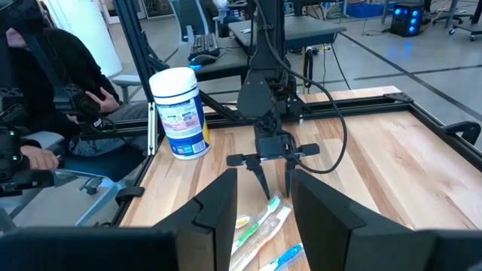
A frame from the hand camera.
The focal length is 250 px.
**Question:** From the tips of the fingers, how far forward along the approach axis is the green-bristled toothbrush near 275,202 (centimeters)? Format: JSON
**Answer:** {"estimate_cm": 31.3}

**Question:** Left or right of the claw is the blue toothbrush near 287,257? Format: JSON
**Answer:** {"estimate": "right"}

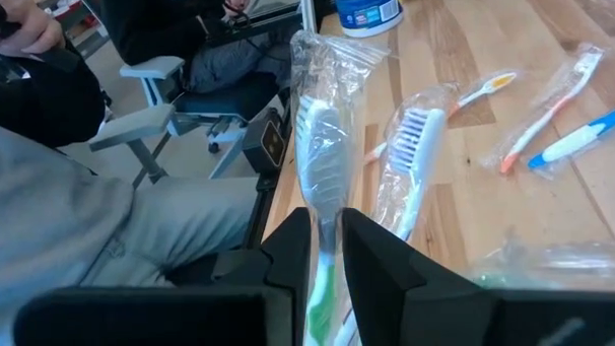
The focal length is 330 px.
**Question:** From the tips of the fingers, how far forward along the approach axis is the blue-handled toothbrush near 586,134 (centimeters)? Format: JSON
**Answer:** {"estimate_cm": 17.7}

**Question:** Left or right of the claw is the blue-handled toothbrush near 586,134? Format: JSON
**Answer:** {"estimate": "right"}

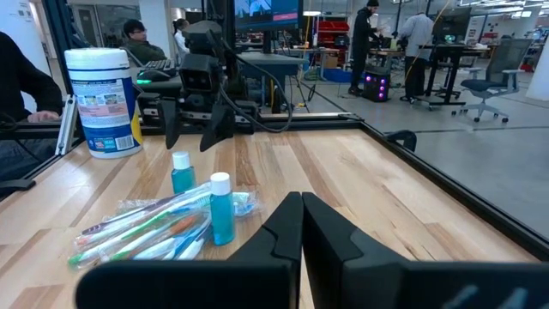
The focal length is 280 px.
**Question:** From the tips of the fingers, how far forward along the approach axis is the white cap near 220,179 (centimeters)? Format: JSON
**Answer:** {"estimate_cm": 19.9}

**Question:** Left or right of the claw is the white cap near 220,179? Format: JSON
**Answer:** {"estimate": "left"}

